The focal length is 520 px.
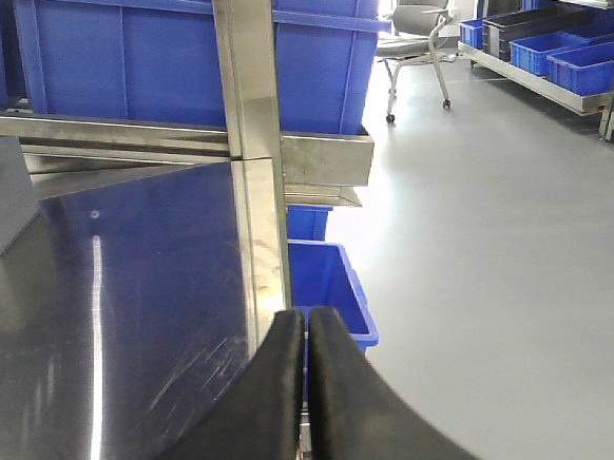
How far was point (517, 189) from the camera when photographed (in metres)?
2.42

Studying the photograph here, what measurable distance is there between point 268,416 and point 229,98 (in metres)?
0.58

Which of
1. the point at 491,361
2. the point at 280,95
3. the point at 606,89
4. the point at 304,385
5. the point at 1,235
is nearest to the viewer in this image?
the point at 304,385

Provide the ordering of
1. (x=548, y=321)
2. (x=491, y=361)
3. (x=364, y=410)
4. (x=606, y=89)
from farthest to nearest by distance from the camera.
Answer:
(x=606, y=89) > (x=548, y=321) > (x=491, y=361) > (x=364, y=410)

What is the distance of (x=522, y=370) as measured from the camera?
1411 millimetres

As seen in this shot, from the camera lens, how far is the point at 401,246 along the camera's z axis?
78.76 inches

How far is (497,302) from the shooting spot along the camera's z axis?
5.493 feet

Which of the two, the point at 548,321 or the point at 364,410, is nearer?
the point at 364,410

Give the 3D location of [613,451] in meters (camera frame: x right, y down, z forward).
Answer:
(0.681, 0.492, 1.187)

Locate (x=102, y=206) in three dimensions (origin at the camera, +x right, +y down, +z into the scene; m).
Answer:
(-0.212, -0.025, 0.543)

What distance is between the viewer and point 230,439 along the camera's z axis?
6.9cm

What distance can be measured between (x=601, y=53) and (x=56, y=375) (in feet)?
11.81

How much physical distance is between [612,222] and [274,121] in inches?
76.93

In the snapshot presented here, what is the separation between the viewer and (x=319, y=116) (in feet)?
2.43

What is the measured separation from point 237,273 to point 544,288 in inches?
61.36

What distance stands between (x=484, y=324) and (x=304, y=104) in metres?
1.11

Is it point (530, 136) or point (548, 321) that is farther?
point (530, 136)

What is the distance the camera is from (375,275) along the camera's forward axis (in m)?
1.83

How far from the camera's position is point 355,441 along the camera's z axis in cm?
6.8

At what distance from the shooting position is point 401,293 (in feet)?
5.68

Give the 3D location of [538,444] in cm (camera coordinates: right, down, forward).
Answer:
(52.4, 48.6, 120.9)

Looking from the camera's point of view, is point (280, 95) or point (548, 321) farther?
point (548, 321)

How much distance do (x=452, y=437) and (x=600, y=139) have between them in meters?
2.34
